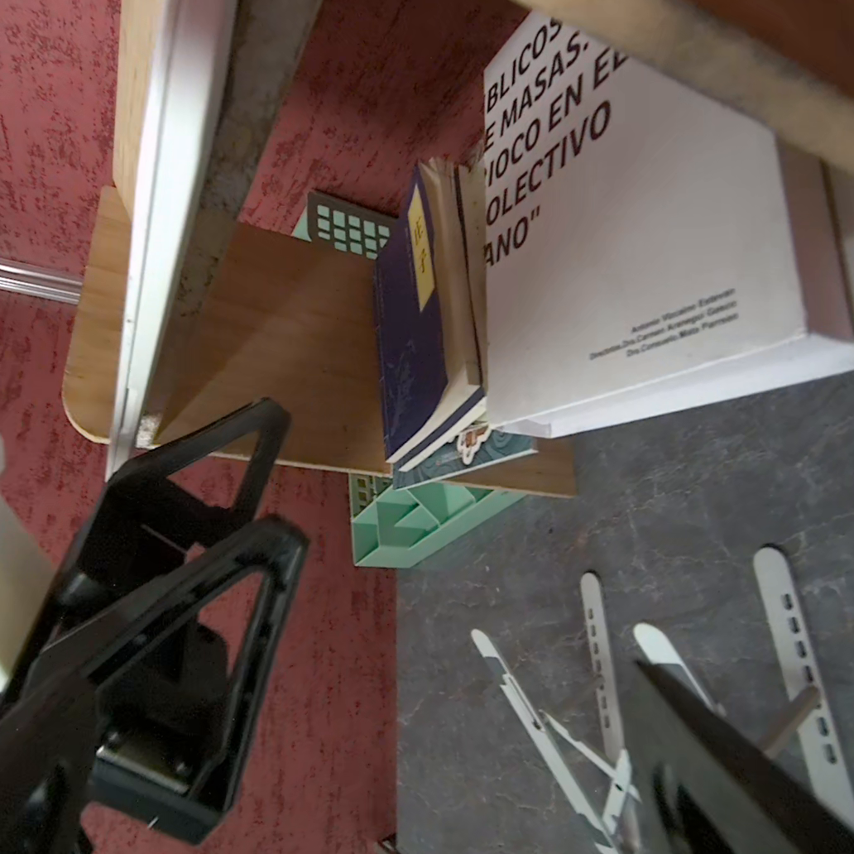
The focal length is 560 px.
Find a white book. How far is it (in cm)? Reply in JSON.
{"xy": [665, 264], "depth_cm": 20.9}
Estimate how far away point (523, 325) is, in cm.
28.4
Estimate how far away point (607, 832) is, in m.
0.41
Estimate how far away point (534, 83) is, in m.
0.30
